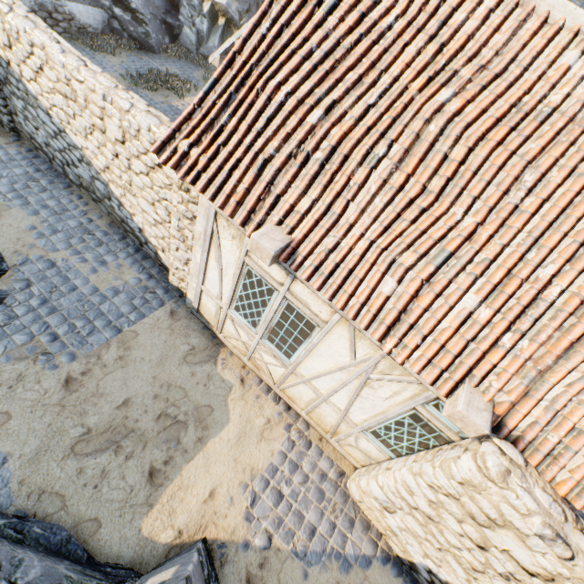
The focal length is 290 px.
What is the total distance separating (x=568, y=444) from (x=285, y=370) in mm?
3714

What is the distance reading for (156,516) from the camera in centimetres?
410

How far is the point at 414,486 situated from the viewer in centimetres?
386

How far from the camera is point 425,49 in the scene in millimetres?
3617

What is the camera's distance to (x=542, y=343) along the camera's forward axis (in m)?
3.17

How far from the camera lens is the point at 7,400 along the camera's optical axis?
4301 millimetres

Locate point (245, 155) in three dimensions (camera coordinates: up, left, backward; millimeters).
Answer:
(1816, 613, -3887)

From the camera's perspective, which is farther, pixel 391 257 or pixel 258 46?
pixel 258 46

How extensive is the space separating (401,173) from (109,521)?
5.89 meters

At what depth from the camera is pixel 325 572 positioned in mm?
4375

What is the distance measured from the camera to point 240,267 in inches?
172

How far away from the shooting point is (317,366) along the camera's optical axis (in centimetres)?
458

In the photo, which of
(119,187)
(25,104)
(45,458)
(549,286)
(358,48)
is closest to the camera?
(549,286)

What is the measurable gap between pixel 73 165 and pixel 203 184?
15.9 ft

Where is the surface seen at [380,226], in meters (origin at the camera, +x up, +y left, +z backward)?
(0.79, -1.06, -3.52)

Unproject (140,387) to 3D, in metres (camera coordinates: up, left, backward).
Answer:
(-1.63, 2.58, -5.00)

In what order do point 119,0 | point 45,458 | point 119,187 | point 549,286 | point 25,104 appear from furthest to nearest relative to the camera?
point 119,0 > point 25,104 > point 119,187 > point 45,458 > point 549,286

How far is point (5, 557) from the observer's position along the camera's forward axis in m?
2.95

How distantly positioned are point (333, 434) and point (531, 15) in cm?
652

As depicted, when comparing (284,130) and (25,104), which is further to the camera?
(25,104)

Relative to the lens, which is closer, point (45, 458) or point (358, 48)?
point (358, 48)

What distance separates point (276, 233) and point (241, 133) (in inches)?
57.0

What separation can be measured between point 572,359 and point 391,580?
4.34 metres
